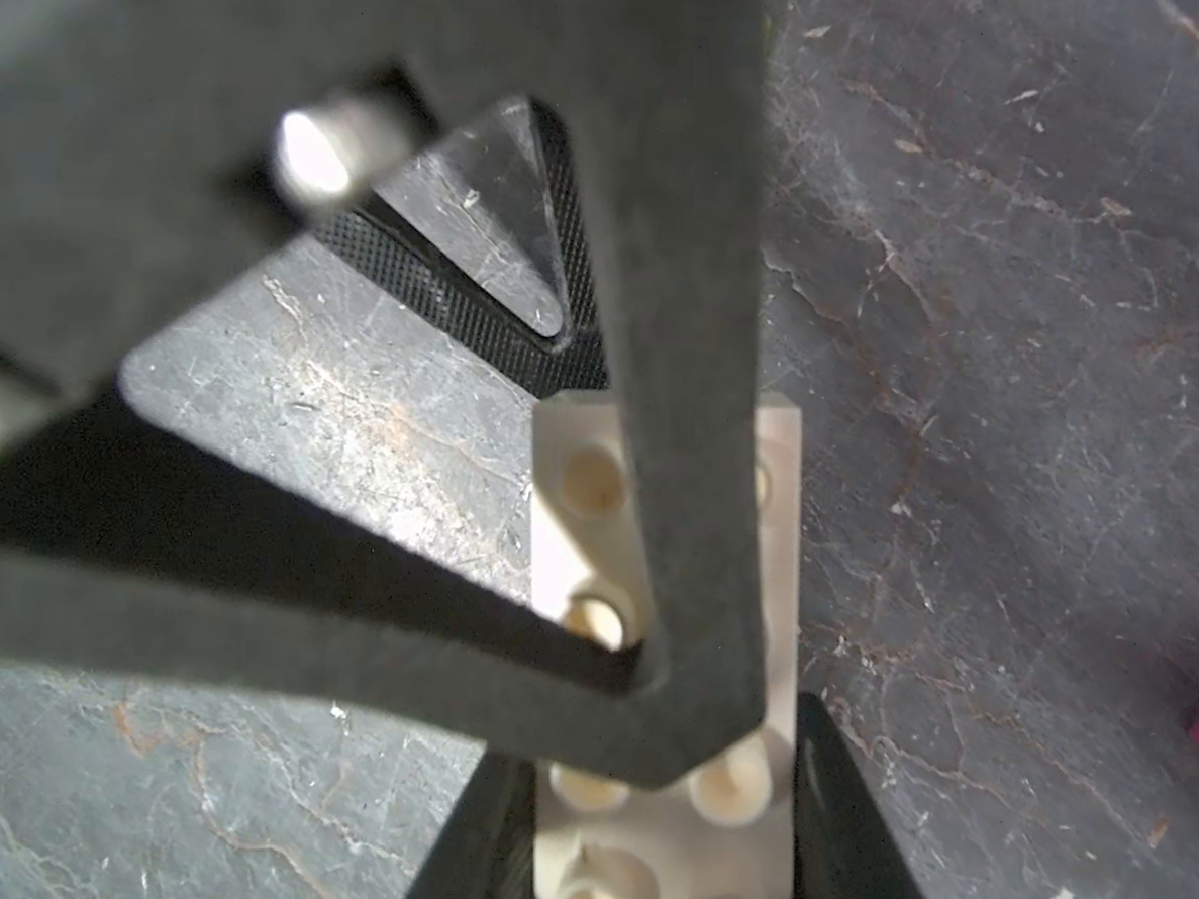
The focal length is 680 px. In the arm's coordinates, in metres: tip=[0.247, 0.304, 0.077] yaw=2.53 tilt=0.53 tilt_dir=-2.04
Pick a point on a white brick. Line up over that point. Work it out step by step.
White brick: pixel (668, 889)
Where the gripper would land: (650, 768)
Error right in the picture: about 0.004 m
Error up in the picture: about -0.007 m
Picture right, in the arm's axes = (cos(yaw), sin(yaw)) = (cos(2.53), sin(2.53)) = (-0.819, 0.574)
Picture up, in the arm's axes = (-sin(yaw), cos(yaw)) = (-0.574, -0.819)
Move = error right * picture right + error up * picture up = 0.004 * (-0.819, 0.574) + (-0.007) * (-0.574, -0.819) = (0.001, 0.008) m
New position = tip + move = (0.247, 0.304) + (0.001, 0.008) = (0.248, 0.312) m
Length of the move = sqrt(0.001^2 + 0.008^2) = 0.008 m
Lined up to begin with (within 0.02 m)? 0.008 < 0.02, so yes
